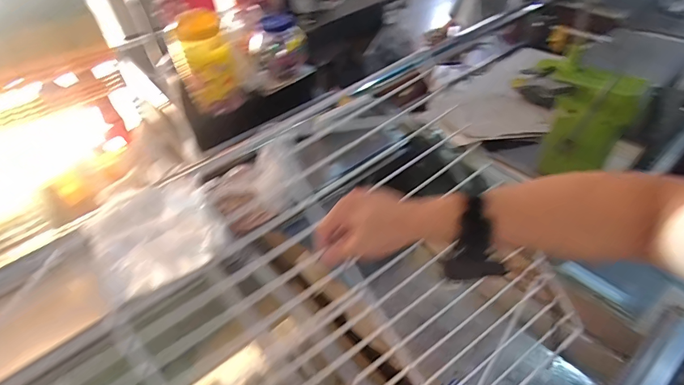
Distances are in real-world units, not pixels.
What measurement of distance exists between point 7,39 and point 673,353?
2080mm

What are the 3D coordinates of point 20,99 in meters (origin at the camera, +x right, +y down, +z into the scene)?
(-1.112, -0.321, 1.366)

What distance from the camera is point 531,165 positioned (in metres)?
1.140

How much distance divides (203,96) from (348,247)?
33.05 inches

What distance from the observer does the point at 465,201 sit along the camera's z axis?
40.8cm

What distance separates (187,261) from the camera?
0.854 m

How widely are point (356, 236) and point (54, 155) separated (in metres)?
1.519

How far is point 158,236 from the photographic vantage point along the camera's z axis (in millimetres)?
888

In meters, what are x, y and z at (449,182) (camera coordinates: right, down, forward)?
(0.299, -0.028, 1.083)

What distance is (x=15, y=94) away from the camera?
53.29 inches

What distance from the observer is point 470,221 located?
420 millimetres

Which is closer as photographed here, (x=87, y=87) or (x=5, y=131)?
(x=5, y=131)

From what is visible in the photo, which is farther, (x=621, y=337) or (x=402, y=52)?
(x=402, y=52)

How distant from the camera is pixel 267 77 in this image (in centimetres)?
125.8

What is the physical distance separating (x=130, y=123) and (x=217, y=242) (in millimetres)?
946

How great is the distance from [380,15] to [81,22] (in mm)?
1501

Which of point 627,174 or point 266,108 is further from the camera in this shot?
point 266,108

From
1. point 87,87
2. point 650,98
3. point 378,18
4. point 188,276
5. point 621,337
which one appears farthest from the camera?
point 378,18

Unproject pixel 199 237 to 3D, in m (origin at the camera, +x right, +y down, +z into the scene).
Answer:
(-0.319, 0.101, 0.875)

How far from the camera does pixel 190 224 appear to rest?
2.929 ft

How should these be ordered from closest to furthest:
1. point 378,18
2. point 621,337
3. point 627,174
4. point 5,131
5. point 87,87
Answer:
point 627,174, point 621,337, point 5,131, point 87,87, point 378,18

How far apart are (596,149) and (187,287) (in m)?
1.054

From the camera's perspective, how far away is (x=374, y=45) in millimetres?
2414
